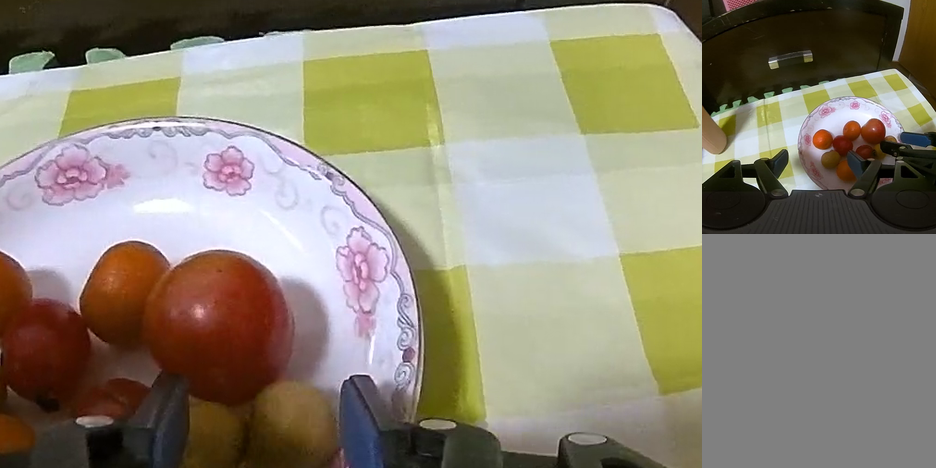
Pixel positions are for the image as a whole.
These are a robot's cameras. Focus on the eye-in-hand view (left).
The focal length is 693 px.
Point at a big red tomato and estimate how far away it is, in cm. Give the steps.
Location: (218, 322)
Edges: (175, 266), (266, 386)
Size in the image = sqrt((266 - 175)^2 + (386 - 266)^2) = 151 px
True size: about 4.1 cm
Distance from the camera = focal length * true size / size in the image = 693 * 4.1 / 151 = 18.8 cm
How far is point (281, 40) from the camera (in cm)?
31.0
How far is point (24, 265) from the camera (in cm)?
24.0
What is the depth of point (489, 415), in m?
0.192
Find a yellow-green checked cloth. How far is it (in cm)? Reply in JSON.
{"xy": [625, 180], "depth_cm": 23.3}
